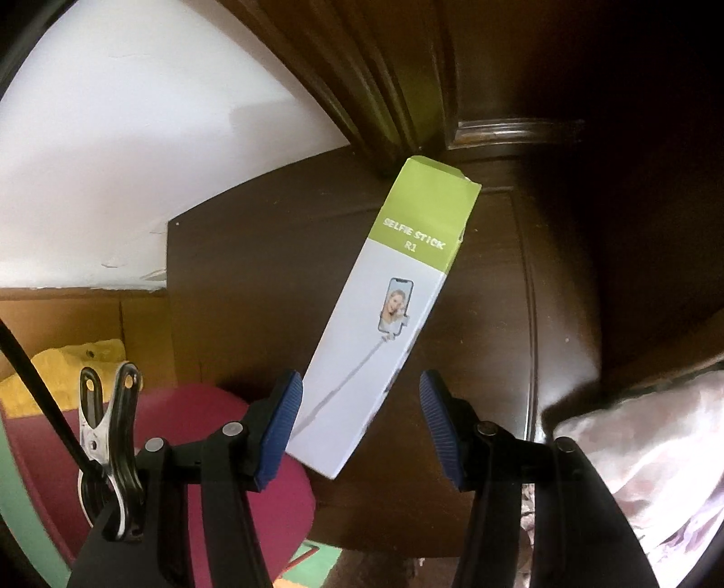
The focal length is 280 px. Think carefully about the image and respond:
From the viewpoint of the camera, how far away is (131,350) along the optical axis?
0.625 m

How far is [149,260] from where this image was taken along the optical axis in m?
0.429

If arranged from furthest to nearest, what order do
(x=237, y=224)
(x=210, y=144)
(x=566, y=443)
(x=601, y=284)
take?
(x=237, y=224) > (x=210, y=144) > (x=601, y=284) > (x=566, y=443)

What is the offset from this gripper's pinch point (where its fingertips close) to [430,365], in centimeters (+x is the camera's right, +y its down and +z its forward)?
(4.8, 1.0, 6.3)

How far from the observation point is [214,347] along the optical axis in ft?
0.875

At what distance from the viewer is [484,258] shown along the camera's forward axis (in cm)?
17.9

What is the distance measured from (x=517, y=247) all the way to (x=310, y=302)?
0.164 metres

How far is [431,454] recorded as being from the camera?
191 millimetres

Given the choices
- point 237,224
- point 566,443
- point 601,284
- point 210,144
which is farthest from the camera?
point 237,224

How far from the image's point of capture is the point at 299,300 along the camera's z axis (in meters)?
0.229

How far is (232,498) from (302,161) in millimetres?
250

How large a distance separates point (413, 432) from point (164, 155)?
30.7 centimetres

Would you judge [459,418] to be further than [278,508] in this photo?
No

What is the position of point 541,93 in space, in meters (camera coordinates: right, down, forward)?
(0.114, -0.132, 0.112)

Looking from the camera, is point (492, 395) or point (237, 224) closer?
point (492, 395)

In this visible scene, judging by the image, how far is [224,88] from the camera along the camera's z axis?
123 millimetres

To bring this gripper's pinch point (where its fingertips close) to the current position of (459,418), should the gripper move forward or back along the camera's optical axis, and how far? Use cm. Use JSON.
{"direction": "back", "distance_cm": 4.8}

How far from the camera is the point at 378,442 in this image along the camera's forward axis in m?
0.205

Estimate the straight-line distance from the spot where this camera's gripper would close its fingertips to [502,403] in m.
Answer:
0.114

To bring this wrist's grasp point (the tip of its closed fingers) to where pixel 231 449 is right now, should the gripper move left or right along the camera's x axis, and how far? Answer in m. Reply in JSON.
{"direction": "left", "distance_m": 0.038}

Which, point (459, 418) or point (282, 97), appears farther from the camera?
point (282, 97)

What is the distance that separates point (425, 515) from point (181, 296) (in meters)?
0.348

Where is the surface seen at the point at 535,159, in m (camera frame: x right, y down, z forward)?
(0.130, -0.106, 0.161)

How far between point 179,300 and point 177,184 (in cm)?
14.0

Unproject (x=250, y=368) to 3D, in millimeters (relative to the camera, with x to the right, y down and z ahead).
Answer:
(-106, 65, 249)

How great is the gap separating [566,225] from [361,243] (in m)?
0.157

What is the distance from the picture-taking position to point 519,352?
17.0 cm
